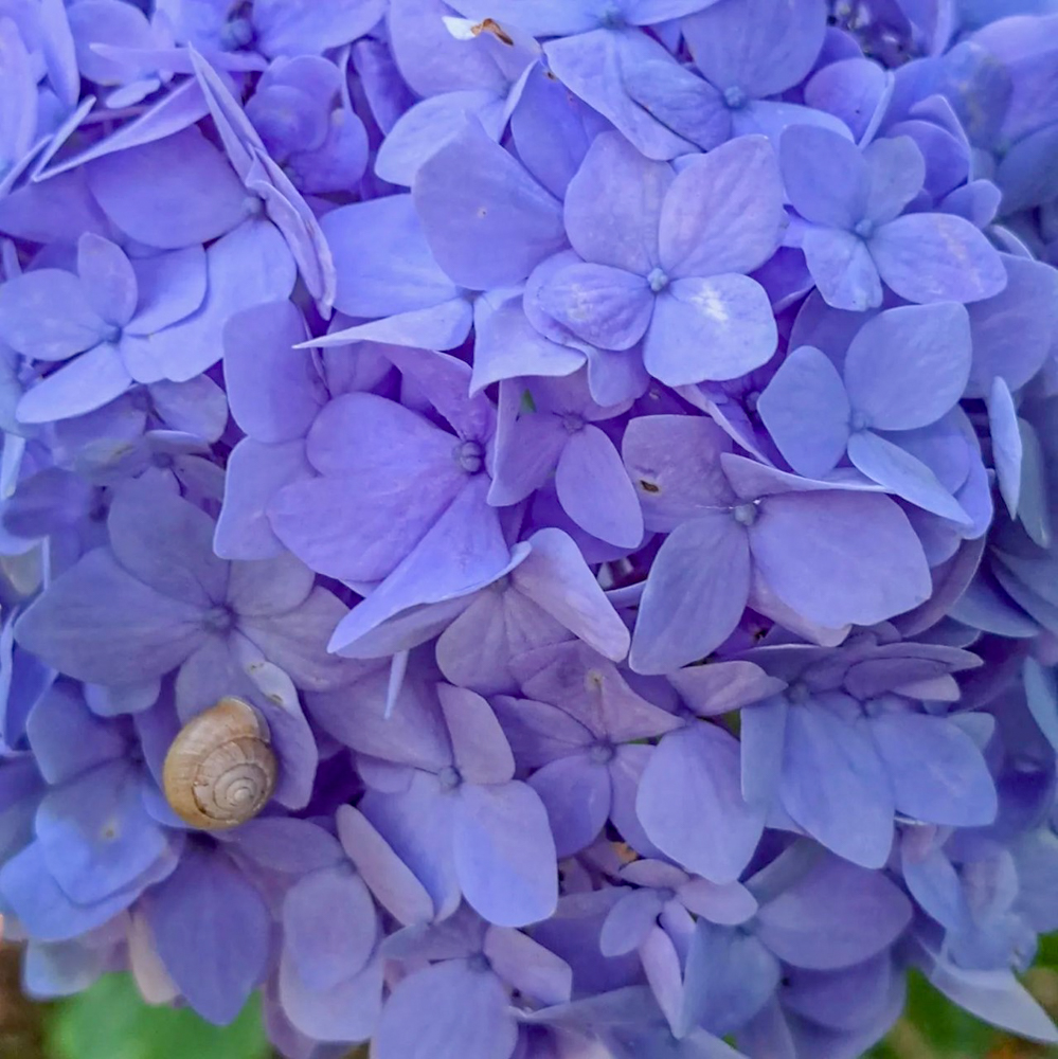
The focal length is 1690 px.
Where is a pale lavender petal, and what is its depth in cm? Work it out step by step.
Position in the image: (108, 625)
Edge pixels: (23, 614), (203, 638)
Size in the image = √((203 − 23)² + (638 − 614)²) = 182 px
Physical size ≈ 1.8 cm
Distance from the camera = focal length × physical size ÷ size in the image = 1690 × 1.8 ÷ 182 = 16.7 cm
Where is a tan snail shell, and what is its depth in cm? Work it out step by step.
Position in the image: (220, 767)
Edge pixels: (199, 827), (243, 701)
Size in the image = √((243 − 199)² + (827 − 701)²) = 133 px
Physical size ≈ 1.4 cm
Distance from the camera = focal length × physical size ÷ size in the image = 1690 × 1.4 ÷ 133 = 17.8 cm
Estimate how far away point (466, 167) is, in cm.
15.7
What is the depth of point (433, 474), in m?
0.164
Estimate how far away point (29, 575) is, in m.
0.184
